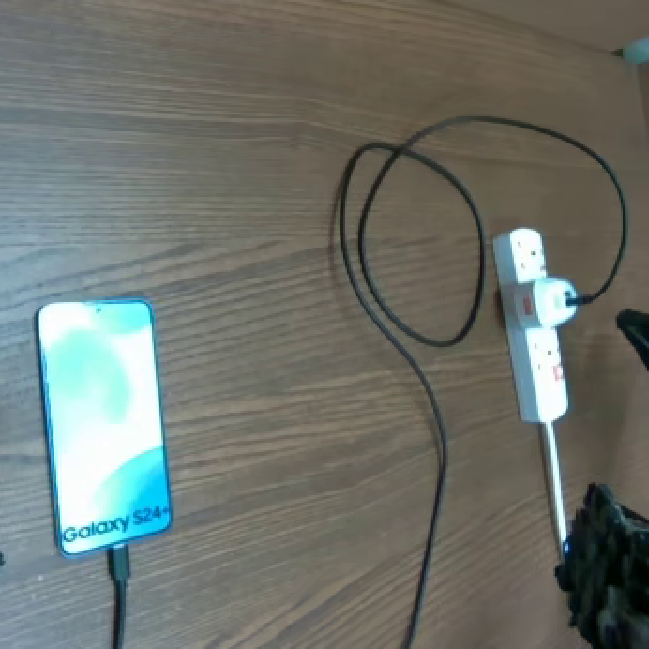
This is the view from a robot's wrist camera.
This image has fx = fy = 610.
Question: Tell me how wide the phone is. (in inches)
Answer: 2.9 in.

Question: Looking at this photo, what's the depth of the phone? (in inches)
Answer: 15.5 in.

